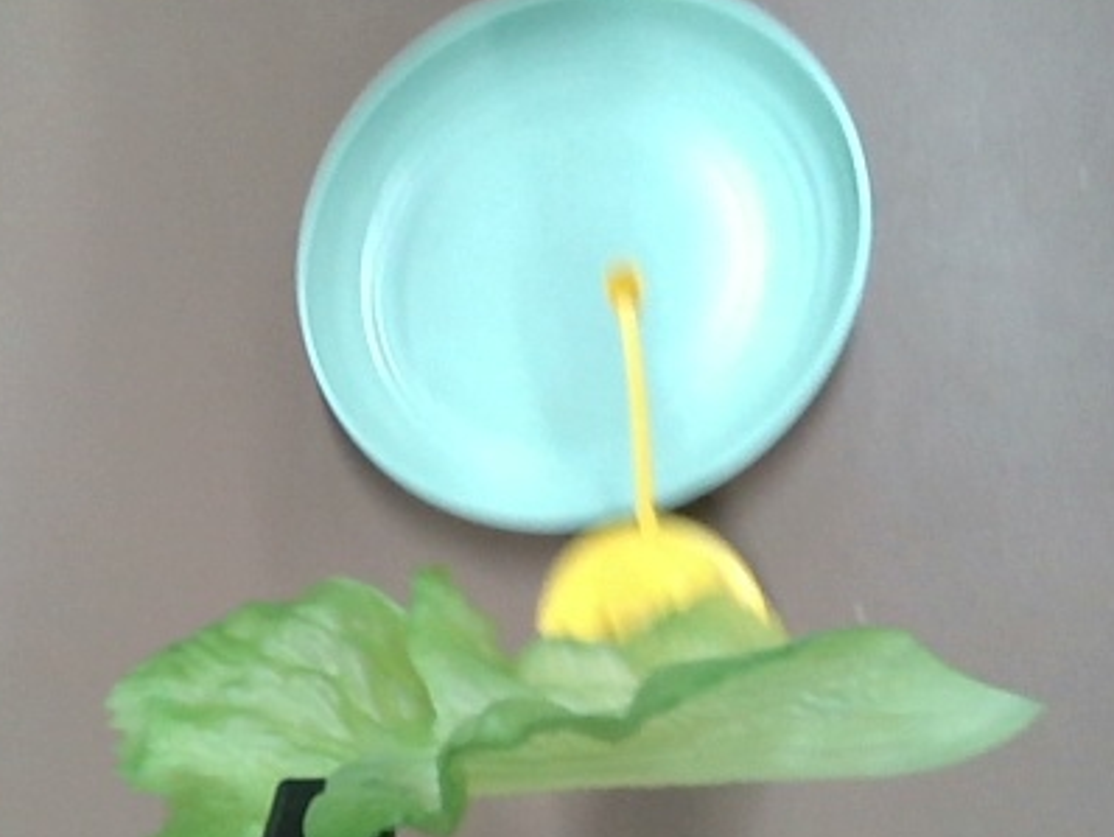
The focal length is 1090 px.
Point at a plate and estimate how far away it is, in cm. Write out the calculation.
Position in the image: (589, 121)
Edges: (299, 319), (867, 177)
Apparent size = √((867 − 299)² + (319 − 177)²) = 585 px
Physical size ≈ 20.0 cm
Depth = focal length × physical size / apparent size = 1090 × 20.0 / 585 = 37.3 cm
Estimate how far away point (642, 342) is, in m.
0.375
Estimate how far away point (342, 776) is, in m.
0.158
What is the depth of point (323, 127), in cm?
45.0
